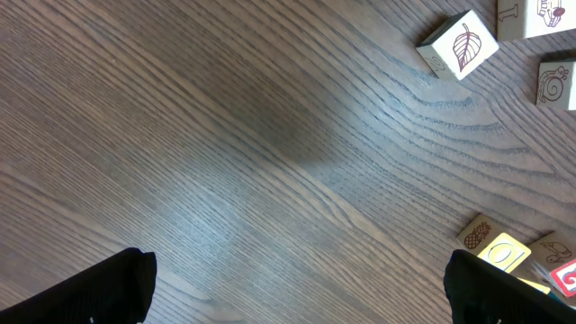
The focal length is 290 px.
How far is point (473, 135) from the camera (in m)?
0.22
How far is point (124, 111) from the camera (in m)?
0.23
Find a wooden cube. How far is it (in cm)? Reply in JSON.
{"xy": [454, 49], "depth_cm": 17.8}
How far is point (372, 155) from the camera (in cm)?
23.3
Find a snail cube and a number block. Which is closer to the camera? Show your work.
Snail cube: at (556, 85), depth ~ 19.1 cm
Number block: at (482, 238), depth ~ 22.4 cm
Compare the depths: 19.1 < 22.4
Closer to the camera: snail cube
